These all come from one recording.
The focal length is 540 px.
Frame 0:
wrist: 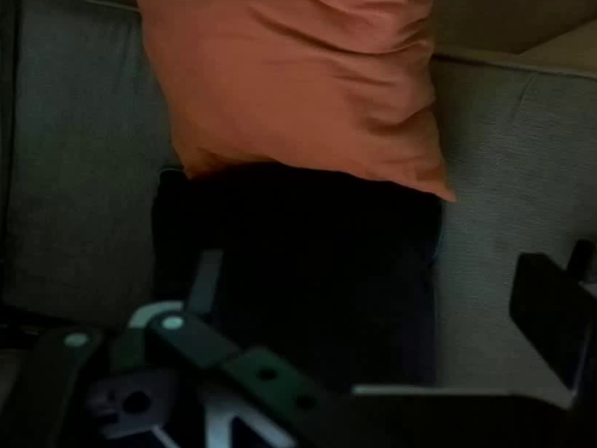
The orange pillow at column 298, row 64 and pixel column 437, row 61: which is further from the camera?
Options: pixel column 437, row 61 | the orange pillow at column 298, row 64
pixel column 437, row 61
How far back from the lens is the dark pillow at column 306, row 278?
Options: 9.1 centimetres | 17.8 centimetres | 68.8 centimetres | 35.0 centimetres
68.8 centimetres
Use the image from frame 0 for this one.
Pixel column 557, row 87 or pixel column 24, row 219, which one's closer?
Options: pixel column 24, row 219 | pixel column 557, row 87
pixel column 557, row 87
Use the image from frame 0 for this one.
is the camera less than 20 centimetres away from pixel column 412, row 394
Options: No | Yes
Yes
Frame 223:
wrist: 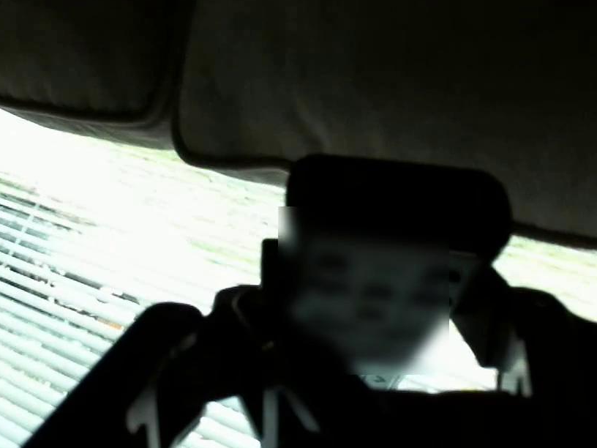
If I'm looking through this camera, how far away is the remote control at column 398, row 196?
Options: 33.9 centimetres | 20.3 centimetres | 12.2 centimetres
12.2 centimetres
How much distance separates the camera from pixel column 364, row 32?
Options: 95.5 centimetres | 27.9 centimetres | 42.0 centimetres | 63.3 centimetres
27.9 centimetres
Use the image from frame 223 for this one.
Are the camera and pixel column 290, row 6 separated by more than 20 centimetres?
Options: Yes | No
Yes
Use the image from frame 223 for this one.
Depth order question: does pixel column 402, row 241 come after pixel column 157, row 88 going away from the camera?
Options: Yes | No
No
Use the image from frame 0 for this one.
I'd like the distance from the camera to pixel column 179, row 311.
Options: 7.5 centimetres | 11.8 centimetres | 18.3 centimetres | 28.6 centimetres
11.8 centimetres
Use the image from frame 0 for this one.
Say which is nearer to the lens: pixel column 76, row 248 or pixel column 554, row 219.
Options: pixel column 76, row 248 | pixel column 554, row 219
pixel column 554, row 219
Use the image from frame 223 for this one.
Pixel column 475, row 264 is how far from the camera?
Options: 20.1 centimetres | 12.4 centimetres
12.4 centimetres
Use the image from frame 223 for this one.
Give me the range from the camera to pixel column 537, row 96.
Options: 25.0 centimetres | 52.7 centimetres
25.0 centimetres
